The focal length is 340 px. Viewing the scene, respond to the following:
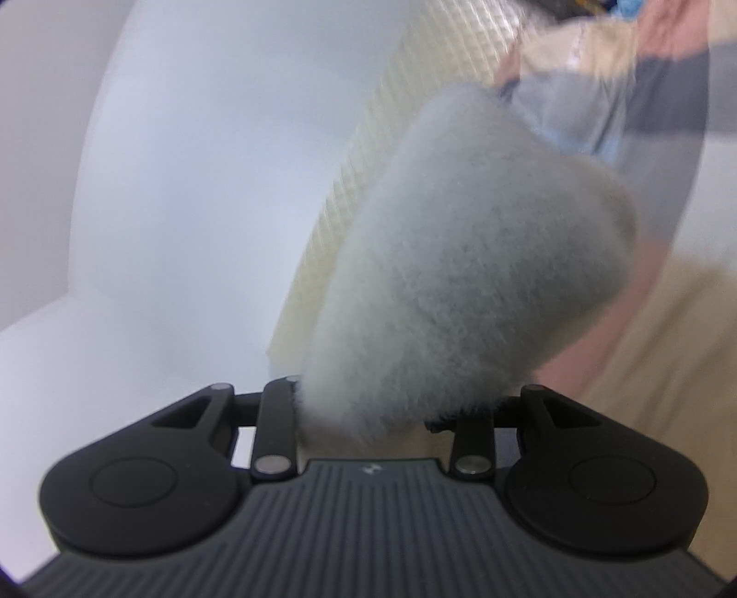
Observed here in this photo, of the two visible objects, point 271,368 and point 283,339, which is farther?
point 271,368

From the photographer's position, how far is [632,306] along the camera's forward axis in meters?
0.30

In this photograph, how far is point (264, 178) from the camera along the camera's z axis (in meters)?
1.31

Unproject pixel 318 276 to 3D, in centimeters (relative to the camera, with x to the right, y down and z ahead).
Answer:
(-22.1, -3.3, 130.2)

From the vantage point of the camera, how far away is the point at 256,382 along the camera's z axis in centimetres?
166.9

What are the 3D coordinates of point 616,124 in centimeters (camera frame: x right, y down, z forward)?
(40.9, -27.2, 42.0)

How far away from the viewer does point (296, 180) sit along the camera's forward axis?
4.254ft

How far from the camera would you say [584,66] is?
507mm

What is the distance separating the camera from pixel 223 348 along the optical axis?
1620 millimetres

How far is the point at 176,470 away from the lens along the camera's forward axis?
0.05 metres

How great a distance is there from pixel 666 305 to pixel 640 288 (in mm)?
54

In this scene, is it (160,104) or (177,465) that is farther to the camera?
(160,104)

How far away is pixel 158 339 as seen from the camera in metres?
1.64

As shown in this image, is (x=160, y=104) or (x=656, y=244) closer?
(x=656, y=244)

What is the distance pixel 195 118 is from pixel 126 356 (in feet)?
4.34

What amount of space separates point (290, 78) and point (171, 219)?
0.86 meters

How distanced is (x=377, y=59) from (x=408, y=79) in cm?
20.2
